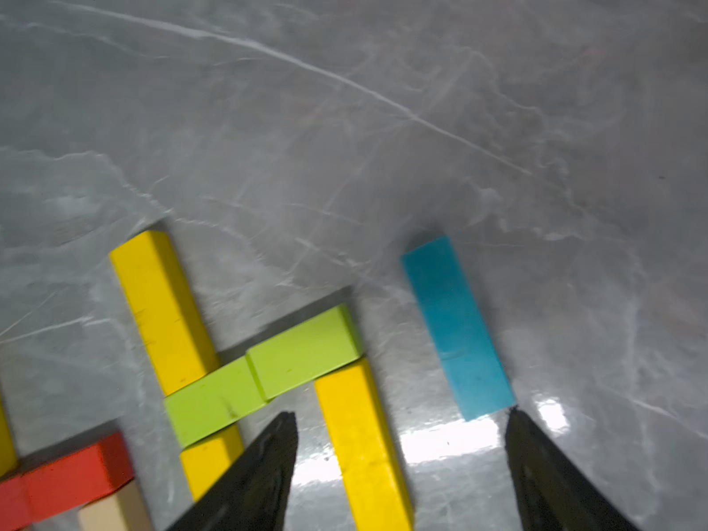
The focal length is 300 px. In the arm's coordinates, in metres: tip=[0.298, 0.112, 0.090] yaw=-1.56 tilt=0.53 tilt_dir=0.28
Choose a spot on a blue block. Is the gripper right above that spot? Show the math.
Blue block: pixel (469, 358)
Spot straight below the gripper: (412, 358)
Gap right in the picture ≈ 0.031 m
Gap up in the picture ≈ 0.005 m
Picture right, in the arm's axes = (cos(yaw), sin(yaw)) = (cos(-1.56), sin(-1.56)) = (0.011, -1.000)
Picture up, in the arm's axes = (-sin(yaw), cos(yaw)) = (1.000, 0.011)
Move = gap right × picture right + gap up × picture up = 0.031 × (0.011, -1.000) + 0.005 × (1.000, 0.011) = (0.005, -0.031) m
Goal = tip + move = (0.298, 0.112) + (0.005, -0.031) = (0.303, 0.081) m
Length of the move = √(0.005² + (-0.031)²) = 0.031 m
Lined up (within 0.02 m)? 0.031 ≥ 0.02, so no
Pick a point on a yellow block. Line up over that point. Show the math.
Yellow block: pixel (375, 483)
Spot straight below the gripper: (412, 358)
Gap right in the picture ≈ -0.019 m
Gap up in the picture ≈ -0.062 m
Picture right, in the arm's axes = (cos(yaw), sin(yaw)) = (cos(-1.56), sin(-1.56)) = (0.011, -1.000)
Picture up, in the arm's axes = (-sin(yaw), cos(yaw)) = (1.000, 0.011)
Move = gap right × picture right + gap up × picture up = -0.019 × (0.011, -1.000) + (-0.062) × (1.000, 0.011) = (-0.062, 0.018) m
Goal = tip + move = (0.298, 0.112) + (-0.062, 0.018) = (0.236, 0.130) m
Length of the move = √((-0.062)² + 0.018²) = 0.065 m
Lined up before moving (within 0.02 m)? 0.065 ≥ 0.02, so no
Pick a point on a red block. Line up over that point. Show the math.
Red block: pixel (79, 478)
Spot straight below the gripper: (412, 358)
Gap right in the picture ≈ -0.208 m
Gap up in the picture ≈ -0.076 m
Picture right, in the arm's axes = (cos(yaw), sin(yaw)) = (cos(-1.56), sin(-1.56)) = (0.011, -1.000)
Picture up, in the arm's axes = (-sin(yaw), cos(yaw)) = (1.000, 0.011)
Move = gap right × picture right + gap up × picture up = -0.208 × (0.011, -1.000) + (-0.076) × (1.000, 0.011) = (-0.078, 0.207) m
Goal = tip + move = (0.298, 0.112) + (-0.078, 0.207) = (0.220, 0.319) m
Length of the move = √((-0.078)² + 0.207²) = 0.221 m
Lined up before moving (within 0.02 m)? 0.221 ≥ 0.02, so no
